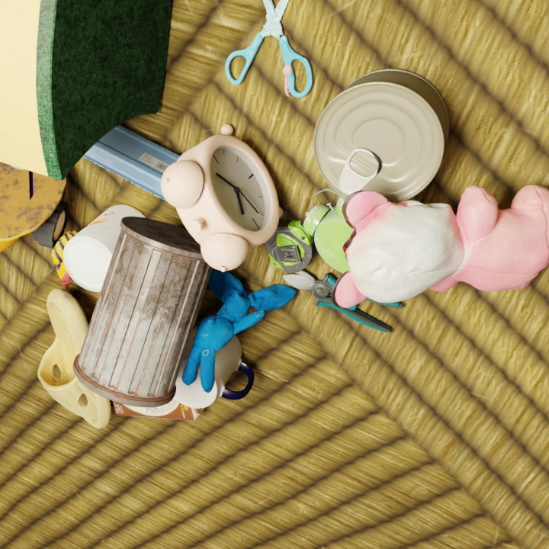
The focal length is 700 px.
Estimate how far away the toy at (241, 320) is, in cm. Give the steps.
Edges: (238, 279), (205, 392)
Actual size across the line of sight ≈ 14.8 cm
Size in pixels = √((238 − 205)² + (392 − 279)²) = 118 px
Distance = focal length × actual size / size in pixels = 700 × 14.8 / 118 = 87.8 cm
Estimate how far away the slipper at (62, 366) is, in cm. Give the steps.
Edges: (56, 288), (96, 428)
Actual size across the line of sight ≈ 21.9 cm
Size in pixels = √((96 − 56)² + (428 − 288)²) = 146 px
Distance = focal length × actual size / size in pixels = 700 × 21.9 / 146 = 105.0 cm
